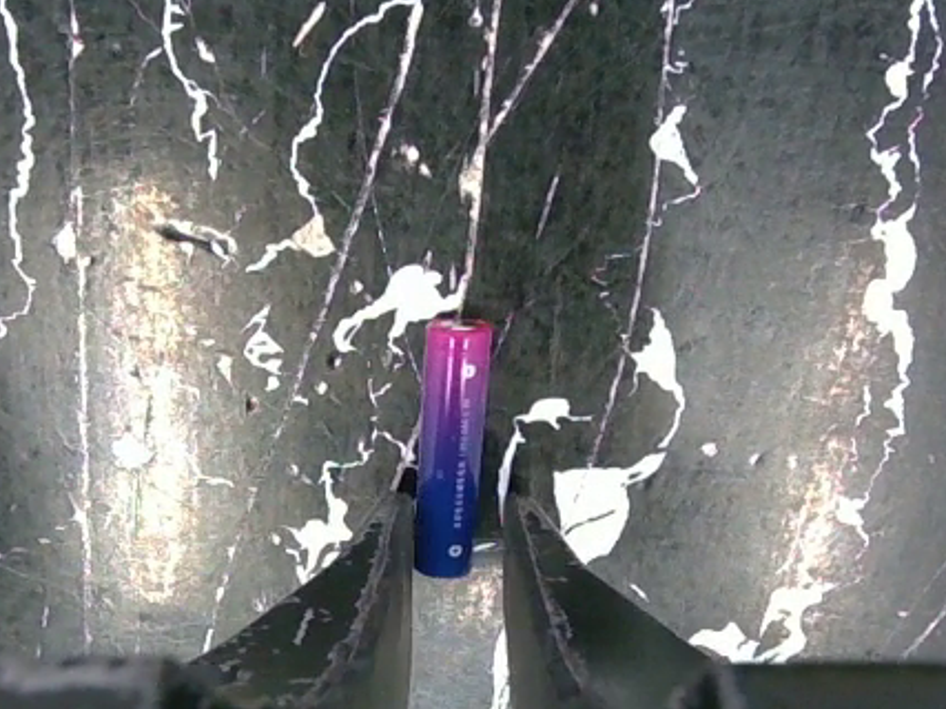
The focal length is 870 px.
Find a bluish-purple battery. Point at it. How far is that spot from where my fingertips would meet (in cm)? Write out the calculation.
Where the fingertips would meet: pixel (461, 521), depth ≈ 14.9 cm
Bluish-purple battery: pixel (455, 344), depth ≈ 13.5 cm
Ahead = object depth - fingertip depth = 13.5 - 14.9 = -1.4 cm
Right of the fingertips ≈ -0.1 cm
Down from the fingertips ≈ -2.9 cm
Distance = √(ahead² + right² + down²) = √((-1.4)² + (-0.1)² + (-2.9)²) = 3.2 cm
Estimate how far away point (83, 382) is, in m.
0.14
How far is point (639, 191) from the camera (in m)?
0.14
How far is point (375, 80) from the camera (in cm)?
13.1
